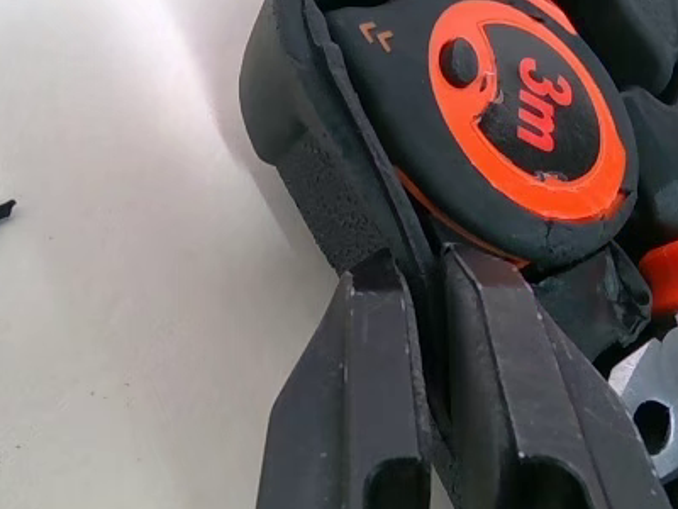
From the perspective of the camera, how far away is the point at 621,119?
127 mm

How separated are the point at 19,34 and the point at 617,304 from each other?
11.7 centimetres

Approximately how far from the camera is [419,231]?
0.318 ft

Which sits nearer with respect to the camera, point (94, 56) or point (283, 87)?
point (283, 87)

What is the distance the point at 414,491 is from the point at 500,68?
80 millimetres

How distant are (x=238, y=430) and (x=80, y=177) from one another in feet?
0.17

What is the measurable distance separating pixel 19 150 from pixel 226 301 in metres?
0.04

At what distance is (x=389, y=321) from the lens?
77 millimetres

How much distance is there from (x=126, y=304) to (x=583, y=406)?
0.08m

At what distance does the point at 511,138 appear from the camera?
11.2cm

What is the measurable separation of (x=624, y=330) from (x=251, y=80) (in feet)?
0.25

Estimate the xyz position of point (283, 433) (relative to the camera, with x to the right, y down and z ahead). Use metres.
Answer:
(-0.005, 0.017, 0.065)

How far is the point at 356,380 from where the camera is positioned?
0.224 feet

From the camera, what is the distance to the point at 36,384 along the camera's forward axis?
0.347 ft

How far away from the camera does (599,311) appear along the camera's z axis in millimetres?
113

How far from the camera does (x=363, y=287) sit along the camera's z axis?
0.09 metres

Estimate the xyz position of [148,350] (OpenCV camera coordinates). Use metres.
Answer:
(-0.031, 0.016, 0.112)

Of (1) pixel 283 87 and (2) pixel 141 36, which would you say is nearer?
(1) pixel 283 87

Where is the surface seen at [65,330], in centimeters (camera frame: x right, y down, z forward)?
(-4.4, 1.2, 10.9)

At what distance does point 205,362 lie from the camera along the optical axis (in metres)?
0.11
